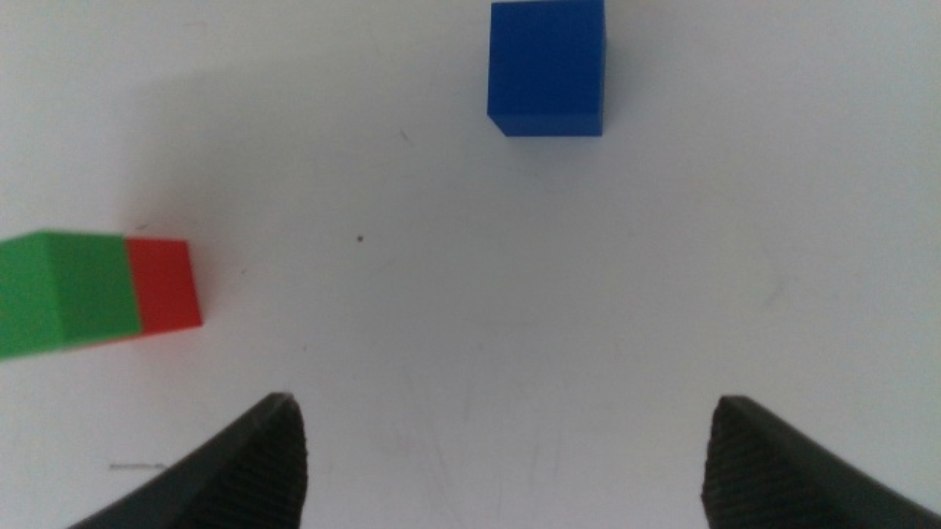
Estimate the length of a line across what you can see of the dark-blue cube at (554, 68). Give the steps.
Actual span ≈ 4.9 cm
Endpoints: (490, 68), (603, 68)
Span in the image = 603 - 490 = 113 px
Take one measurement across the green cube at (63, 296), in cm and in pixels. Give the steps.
Actual span ≈ 4.9 cm
Endpoints: (53, 232), (71, 345)
Span in the image = √((71 - 53)² + (345 - 232)²) = 114 px
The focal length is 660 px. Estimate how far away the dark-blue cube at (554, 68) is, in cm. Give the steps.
Depth = focal length · actual span / span in the image = 660 · 4.9 / 113 = 28.6 cm
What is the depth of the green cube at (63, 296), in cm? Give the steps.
Depth = focal length · actual span / span in the image = 660 · 4.9 / 114 = 28.4 cm
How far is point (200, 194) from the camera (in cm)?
38.5
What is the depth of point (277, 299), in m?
0.374
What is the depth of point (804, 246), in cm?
31.1
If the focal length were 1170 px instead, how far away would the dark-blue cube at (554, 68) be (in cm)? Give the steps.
Depth = focal length · actual span / span in the image = 1170 · 4.9 / 113 = 50.7 cm
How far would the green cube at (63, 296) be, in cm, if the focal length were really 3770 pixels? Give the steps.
Depth = focal length · actual span / span in the image = 3770 · 4.9 / 114 = 162.0 cm
